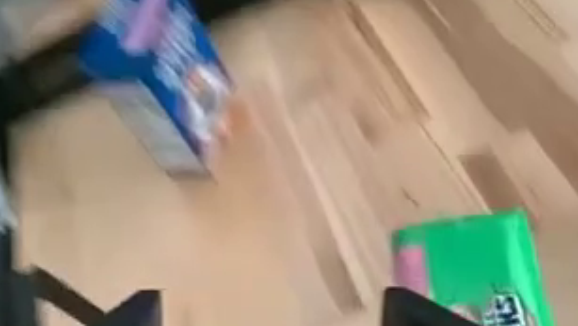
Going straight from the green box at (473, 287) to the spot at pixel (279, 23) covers 37.5 centimeters.
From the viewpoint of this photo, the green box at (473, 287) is 16.8 centimeters away.
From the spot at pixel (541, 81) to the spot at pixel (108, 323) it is 37.5 centimeters.
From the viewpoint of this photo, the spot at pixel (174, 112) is 38.4 centimeters away.
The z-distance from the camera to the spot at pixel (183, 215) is 42.3 centimeters.
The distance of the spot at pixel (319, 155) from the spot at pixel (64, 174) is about 21.1 centimeters.
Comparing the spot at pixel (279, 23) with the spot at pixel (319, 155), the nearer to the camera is the spot at pixel (319, 155).
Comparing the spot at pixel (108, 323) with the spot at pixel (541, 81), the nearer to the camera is the spot at pixel (108, 323).
